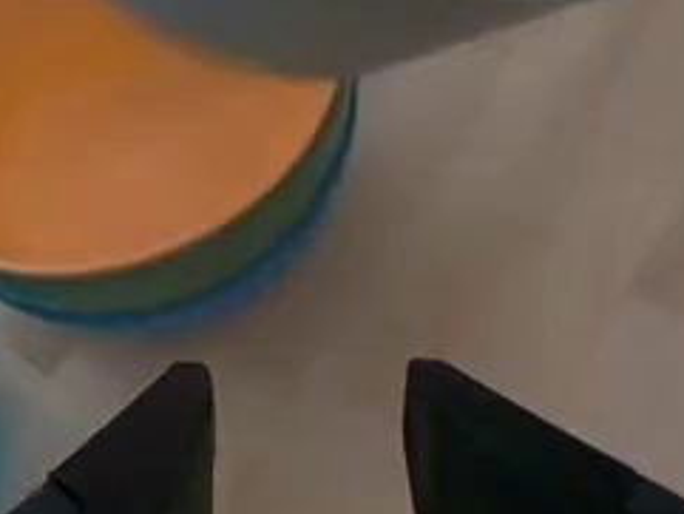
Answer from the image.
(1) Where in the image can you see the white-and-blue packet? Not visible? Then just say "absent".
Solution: absent
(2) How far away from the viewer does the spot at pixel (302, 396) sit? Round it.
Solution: approx. 36 cm
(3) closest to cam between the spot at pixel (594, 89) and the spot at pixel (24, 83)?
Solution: the spot at pixel (24, 83)
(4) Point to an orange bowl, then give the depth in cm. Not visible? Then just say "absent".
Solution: (83, 166), 34 cm
